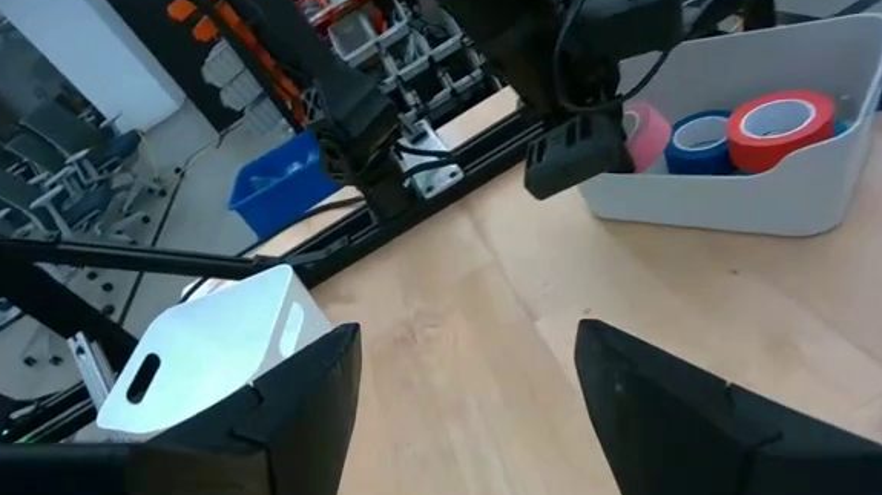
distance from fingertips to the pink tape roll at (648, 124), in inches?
roughly 13.3in

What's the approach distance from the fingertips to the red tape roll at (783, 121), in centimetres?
roughly 26.8cm

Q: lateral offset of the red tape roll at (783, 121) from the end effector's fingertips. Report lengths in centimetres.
right by 24.9cm

